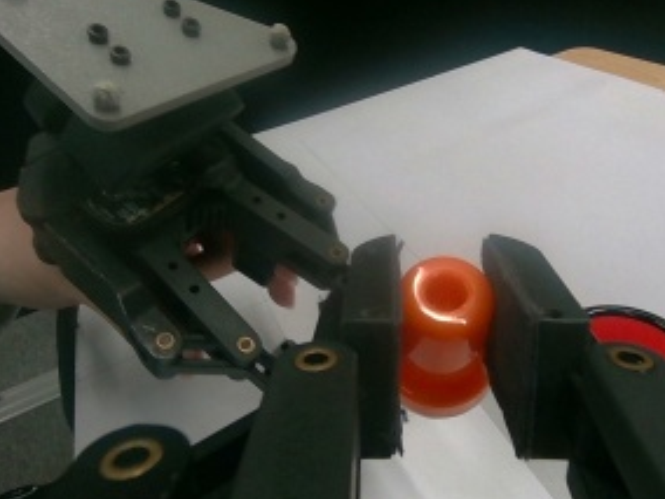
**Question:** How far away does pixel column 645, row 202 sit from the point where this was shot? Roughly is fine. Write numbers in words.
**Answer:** Thirty centimetres.

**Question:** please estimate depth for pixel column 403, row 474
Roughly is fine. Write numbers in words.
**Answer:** Twenty centimetres.

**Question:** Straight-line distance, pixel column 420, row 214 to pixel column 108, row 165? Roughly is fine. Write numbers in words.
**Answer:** Twenty-four centimetres.

